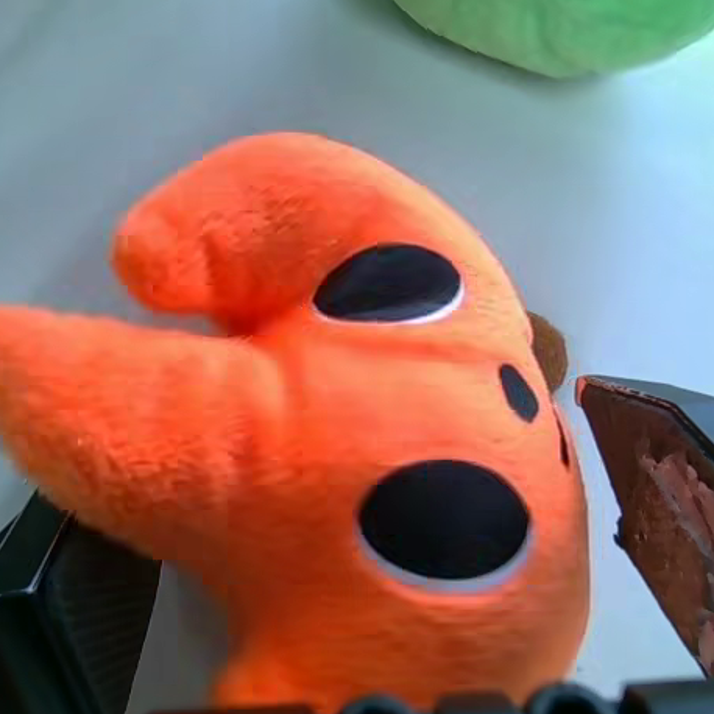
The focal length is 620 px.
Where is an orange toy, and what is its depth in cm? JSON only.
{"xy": [343, 438], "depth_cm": 6.5}
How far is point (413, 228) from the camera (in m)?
0.084
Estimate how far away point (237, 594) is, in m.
0.067
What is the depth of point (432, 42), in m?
0.156
